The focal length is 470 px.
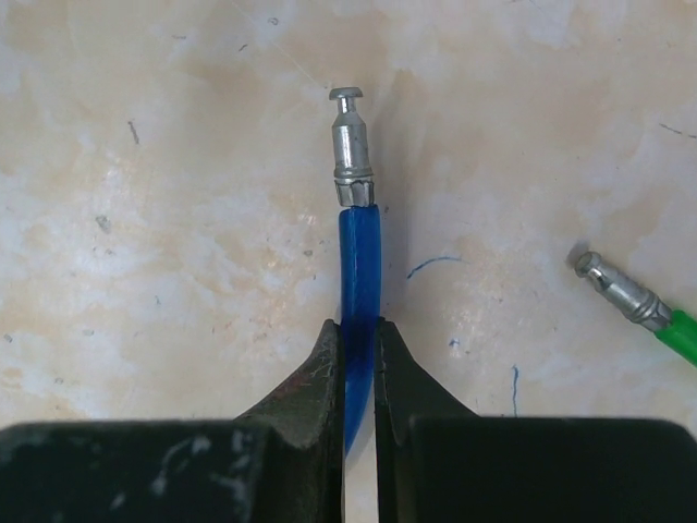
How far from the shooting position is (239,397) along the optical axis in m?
0.165

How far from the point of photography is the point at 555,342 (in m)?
0.152

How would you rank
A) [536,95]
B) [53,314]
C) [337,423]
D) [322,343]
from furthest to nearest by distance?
1. [53,314]
2. [536,95]
3. [322,343]
4. [337,423]

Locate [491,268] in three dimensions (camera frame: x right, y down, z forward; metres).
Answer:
(0.047, 0.002, 0.150)

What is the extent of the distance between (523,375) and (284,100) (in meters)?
0.118

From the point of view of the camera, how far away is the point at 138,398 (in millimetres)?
168

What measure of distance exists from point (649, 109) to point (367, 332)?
11.0 centimetres

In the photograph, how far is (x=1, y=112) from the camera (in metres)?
0.156

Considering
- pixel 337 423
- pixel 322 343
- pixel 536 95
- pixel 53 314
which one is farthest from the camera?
pixel 53 314

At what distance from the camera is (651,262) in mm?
145

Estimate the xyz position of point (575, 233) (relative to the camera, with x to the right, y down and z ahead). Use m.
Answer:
(0.073, -0.009, 0.146)

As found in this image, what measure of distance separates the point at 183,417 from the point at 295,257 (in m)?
0.074

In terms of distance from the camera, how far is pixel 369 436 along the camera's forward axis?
0.540ft

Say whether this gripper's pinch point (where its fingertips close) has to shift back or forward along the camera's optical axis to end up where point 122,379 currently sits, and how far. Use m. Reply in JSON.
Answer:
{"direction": "forward", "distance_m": 0.019}

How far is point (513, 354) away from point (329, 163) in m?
0.087

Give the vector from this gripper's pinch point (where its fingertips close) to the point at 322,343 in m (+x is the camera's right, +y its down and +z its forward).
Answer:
(-0.013, -0.001, -0.031)

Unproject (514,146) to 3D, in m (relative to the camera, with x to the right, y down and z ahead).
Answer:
(0.052, -0.036, 0.143)

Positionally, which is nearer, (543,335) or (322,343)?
(322,343)

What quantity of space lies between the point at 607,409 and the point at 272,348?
11.6 centimetres

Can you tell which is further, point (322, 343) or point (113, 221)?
point (113, 221)

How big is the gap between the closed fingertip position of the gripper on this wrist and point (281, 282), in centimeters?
3.3

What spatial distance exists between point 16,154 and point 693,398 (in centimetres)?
23.8

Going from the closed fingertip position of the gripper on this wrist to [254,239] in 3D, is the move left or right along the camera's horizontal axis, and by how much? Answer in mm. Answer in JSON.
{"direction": "left", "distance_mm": 37}

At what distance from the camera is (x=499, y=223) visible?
148mm

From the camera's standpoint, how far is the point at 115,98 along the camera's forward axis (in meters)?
0.152

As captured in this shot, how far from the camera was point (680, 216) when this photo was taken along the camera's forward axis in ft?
0.466

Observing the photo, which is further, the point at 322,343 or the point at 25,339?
the point at 25,339
